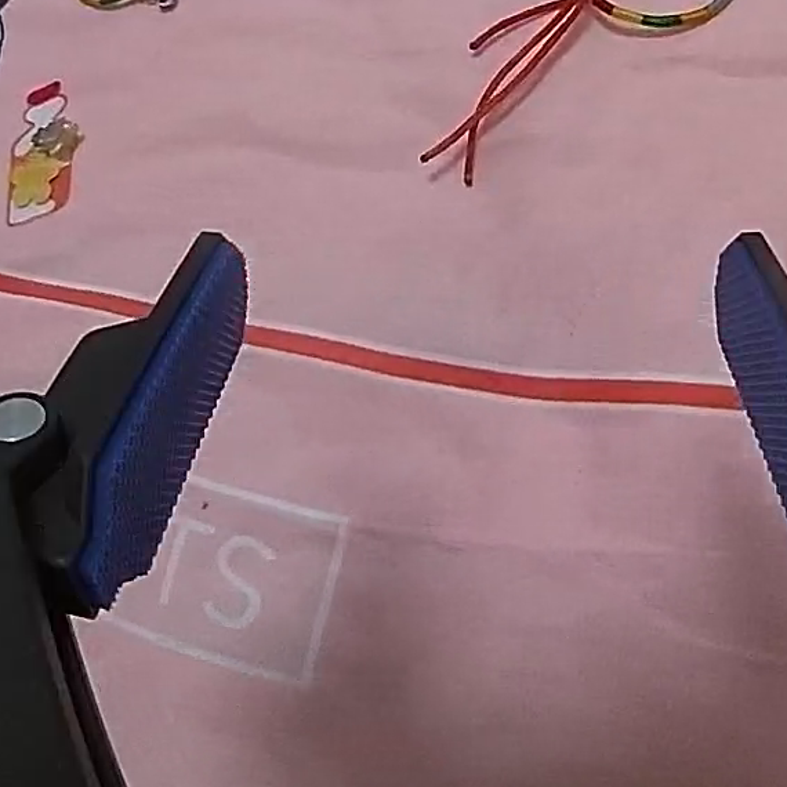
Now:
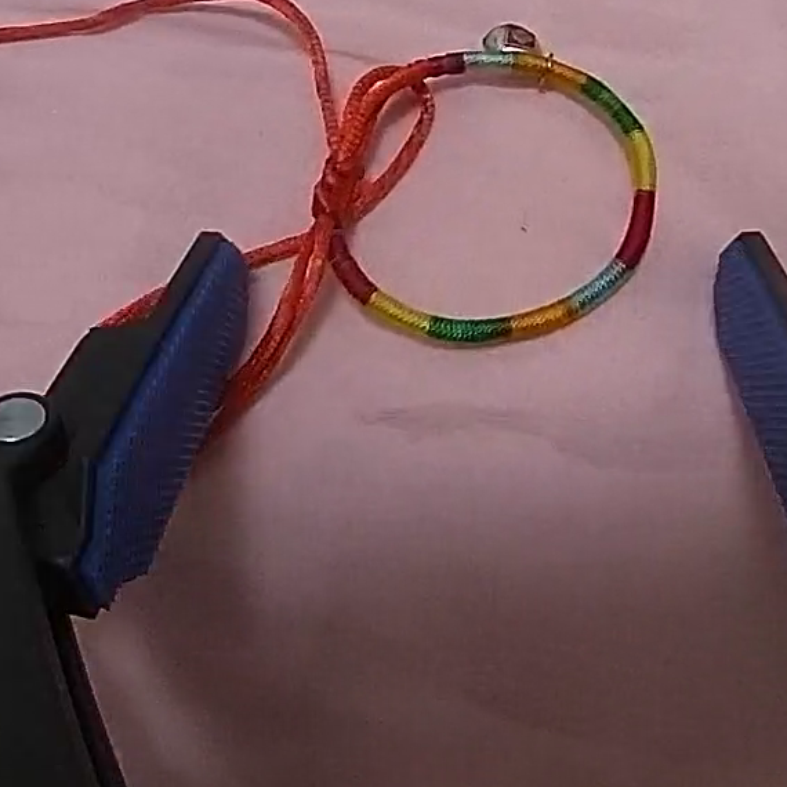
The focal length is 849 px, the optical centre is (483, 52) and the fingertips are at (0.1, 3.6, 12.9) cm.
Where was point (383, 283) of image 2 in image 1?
[619, 4]
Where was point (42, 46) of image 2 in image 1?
out of view
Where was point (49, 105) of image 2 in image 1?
out of view
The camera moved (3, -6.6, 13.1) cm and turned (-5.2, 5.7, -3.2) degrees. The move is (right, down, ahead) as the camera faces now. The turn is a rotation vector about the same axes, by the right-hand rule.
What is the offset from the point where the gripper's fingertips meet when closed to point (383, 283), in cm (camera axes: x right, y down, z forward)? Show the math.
Match in image 1: (619, 4)
Lens distortion: small
Corrected for the turn = (619, 4) rotated by (5.2, -5.7, 3.2) degrees = (539, -68)
Shift in y = -68 - 283 = -351 px
Pixels from centre = -68 - 52 = -120 px
Depth = (focal length * move down - pixels from centre * move ahead) / shift = (849 * (-6.6) - (-120) * 13.1) / (-351) = (-5603.4 - (-1572)) / (-351) = -4031.4 / (-351) = 11.5 cm
Right of the camera = (x - centre x) * depth / focal length = (383 - 483) * 11.5 / 849 = -1.4 cm
Down from the camera = (y - centre y) * depth / focal length = (283 - 52) * 11.5 / 849 = 3.1 cm
From the fingertips = (right, down, depth) - fingertips = (-1.4, 3.1, 11.5) - (0.1, 3.6, 12.9) = (-1.5, -0.5, -1.4) cm
Would the fingertips close on that exact spot? yes
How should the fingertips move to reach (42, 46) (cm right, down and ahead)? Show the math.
Match in image 1: out of view, so can't triangulate
Depth ~ 14.3 cm
Right of the camera ~ -8.2 cm
Down from the camera ~ -0.1 cm
From the fingertips = (right, down, depth) - fingertips = (-8.2, -0.1, 14.3) - (0.1, 3.6, 12.9) = (-8.3, -3.7, 1.4) cm
Would the fingertips close on that exact spot? no
